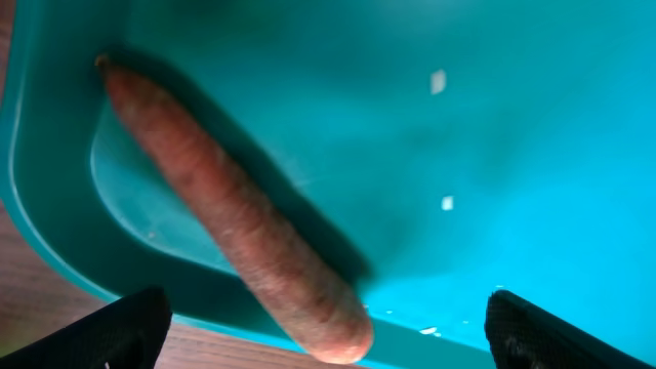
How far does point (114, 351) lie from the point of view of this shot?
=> 72 mm
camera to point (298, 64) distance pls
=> 90 mm
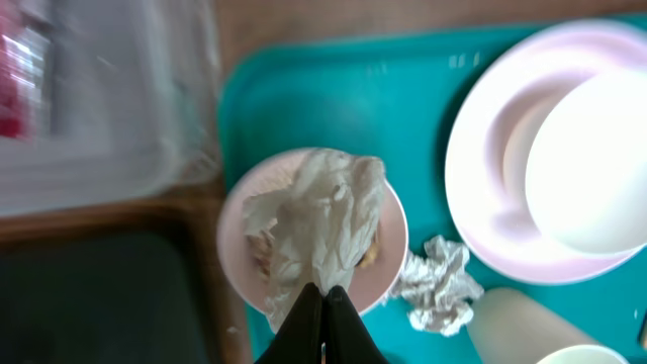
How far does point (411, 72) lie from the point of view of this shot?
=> 236 mm
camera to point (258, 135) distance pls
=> 239 mm
